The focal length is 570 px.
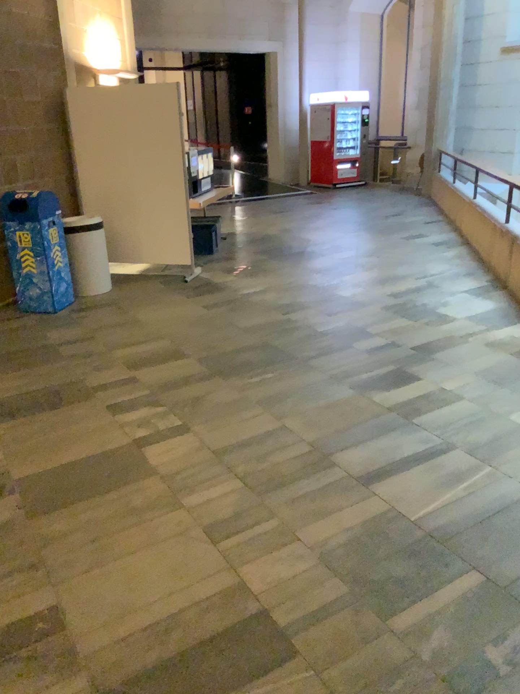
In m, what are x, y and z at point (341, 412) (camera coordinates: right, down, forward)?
(0.47, 0.42, 3.30)

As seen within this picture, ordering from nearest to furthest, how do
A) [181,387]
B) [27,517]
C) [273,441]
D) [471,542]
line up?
1. [471,542]
2. [27,517]
3. [273,441]
4. [181,387]

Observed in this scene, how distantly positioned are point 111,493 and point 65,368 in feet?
5.24

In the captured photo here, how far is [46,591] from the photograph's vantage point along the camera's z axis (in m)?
2.10

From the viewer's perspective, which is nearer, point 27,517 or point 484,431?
point 27,517

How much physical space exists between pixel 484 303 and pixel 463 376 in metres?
1.54

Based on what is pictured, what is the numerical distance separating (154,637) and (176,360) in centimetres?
235

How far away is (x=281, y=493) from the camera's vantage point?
8.55ft

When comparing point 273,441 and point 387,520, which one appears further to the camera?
point 273,441

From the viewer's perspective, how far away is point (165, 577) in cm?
214

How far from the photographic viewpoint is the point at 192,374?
3.86 metres

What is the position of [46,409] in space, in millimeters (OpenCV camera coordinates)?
(-1279, 420, 3447)

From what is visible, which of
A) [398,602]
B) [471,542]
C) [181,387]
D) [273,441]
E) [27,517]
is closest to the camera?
[398,602]

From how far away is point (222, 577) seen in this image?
214cm

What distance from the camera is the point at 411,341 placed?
4.22 meters

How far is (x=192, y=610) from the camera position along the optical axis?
200 cm

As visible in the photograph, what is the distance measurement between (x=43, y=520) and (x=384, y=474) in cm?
155

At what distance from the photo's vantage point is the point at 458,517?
2396 millimetres

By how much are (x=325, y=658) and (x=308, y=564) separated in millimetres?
409

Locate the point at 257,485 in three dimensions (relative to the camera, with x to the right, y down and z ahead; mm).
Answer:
(-7, 679, 2672)

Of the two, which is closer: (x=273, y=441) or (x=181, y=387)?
(x=273, y=441)

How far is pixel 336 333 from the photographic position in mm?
4441

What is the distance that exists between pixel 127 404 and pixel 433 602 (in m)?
2.11
